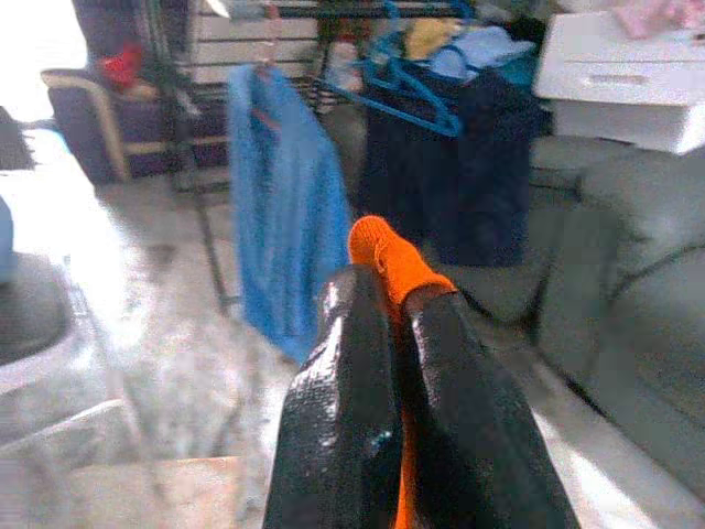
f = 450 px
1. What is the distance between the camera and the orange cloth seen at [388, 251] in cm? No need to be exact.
That's 9cm.
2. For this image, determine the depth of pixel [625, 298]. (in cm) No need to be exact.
Roughly 87cm from the viewpoint.
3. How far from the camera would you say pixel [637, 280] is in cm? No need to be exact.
Pixel [637, 280] sits about 86cm away.
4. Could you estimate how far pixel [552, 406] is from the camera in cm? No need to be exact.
Estimated at 104cm.
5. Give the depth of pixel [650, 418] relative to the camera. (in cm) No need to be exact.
About 88cm.
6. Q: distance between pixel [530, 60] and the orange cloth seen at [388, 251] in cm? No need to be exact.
Around 119cm.
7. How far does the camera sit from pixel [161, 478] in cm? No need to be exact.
Looks like 87cm.
